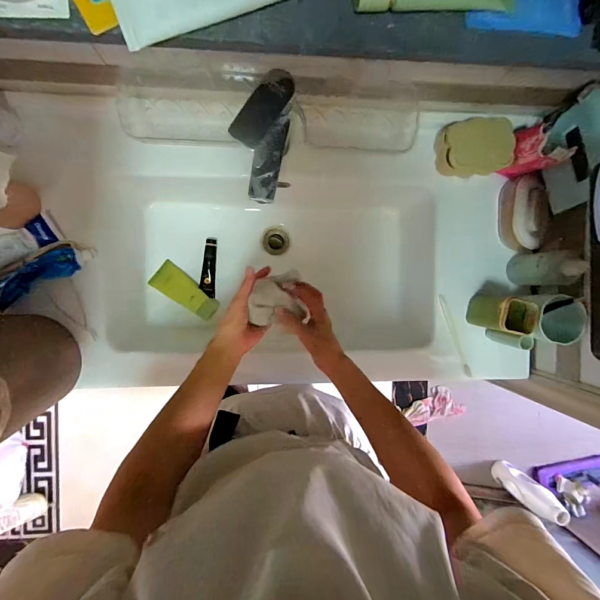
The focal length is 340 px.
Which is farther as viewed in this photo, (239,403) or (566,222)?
(566,222)

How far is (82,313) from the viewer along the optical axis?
1.953 feet

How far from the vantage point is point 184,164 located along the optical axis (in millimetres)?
679

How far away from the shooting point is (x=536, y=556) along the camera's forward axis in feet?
0.930

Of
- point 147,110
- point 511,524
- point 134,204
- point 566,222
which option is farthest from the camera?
point 134,204

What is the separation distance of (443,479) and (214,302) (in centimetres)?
51.6

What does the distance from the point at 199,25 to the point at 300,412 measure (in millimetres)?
454

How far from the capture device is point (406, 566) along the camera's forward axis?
244 millimetres

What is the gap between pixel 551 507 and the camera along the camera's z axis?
111.1cm

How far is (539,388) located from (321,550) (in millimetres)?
611

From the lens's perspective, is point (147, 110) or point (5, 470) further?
point (5, 470)

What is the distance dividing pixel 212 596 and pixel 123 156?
65.0cm

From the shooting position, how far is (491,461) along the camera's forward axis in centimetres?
138.7

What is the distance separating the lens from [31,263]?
0.569m

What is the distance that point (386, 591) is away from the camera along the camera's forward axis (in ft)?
0.735

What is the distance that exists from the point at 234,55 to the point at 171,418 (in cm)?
51.5

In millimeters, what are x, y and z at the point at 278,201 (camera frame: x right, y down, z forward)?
(-47, -220, 753)

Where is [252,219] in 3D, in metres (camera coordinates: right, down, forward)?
(-0.108, -0.182, 0.766)

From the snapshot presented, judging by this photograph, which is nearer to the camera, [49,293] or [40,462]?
[49,293]

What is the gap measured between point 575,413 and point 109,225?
2.917ft

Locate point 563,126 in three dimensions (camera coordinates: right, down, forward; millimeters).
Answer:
(446, -293, 572)

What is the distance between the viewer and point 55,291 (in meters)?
0.582

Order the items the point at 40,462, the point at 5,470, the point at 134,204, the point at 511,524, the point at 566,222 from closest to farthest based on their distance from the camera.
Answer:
the point at 511,524 < the point at 566,222 < the point at 134,204 < the point at 5,470 < the point at 40,462
